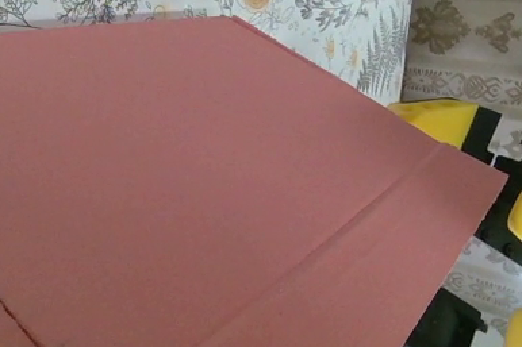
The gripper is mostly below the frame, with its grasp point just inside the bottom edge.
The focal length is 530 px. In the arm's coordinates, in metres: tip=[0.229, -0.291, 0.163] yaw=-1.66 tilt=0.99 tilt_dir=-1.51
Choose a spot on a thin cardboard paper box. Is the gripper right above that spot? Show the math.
Thin cardboard paper box: at (190, 241)
Where the gripper would land: (200, 324)
Offset right in the image ≈ 0.019 m
Offset up in the image ≈ 0.005 m
Image right, in the arm's axes = (cos(yaw), sin(yaw)) = (cos(-1.66), sin(-1.66)) = (-0.089, -0.996)
Image up, in the arm's axes = (-sin(yaw), cos(yaw)) = (0.996, -0.089)
Move = offset right * image right + offset up * image up = 0.019 * (-0.089, -0.996) + 0.005 * (0.996, -0.089) = (0.003, -0.019) m
Target = tip + move = (0.229, -0.291) + (0.003, -0.019) = (0.232, -0.310) m
Length of the move = sqrt(0.003^2 + (-0.019)^2) = 0.019 m
Lined up (within 0.02 m)? 0.019 < 0.02, so yes
